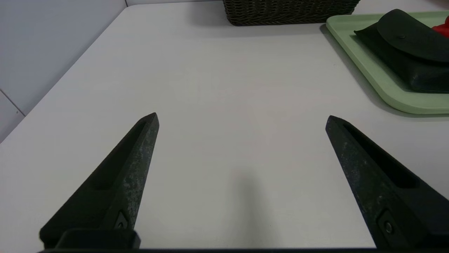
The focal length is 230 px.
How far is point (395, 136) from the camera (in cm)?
22.1
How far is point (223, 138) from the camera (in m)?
0.23
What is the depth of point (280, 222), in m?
0.17
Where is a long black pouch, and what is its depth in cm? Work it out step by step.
Position in the image: (410, 47)
Endpoints: (392, 71), (432, 29)
Span in pixels = √((432 - 392)² + (71 - 29)²) = 58 px
True span ≈ 7.7 cm
Distance = focal length × true span / span in pixels = 230 × 7.7 / 58 = 30.5 cm
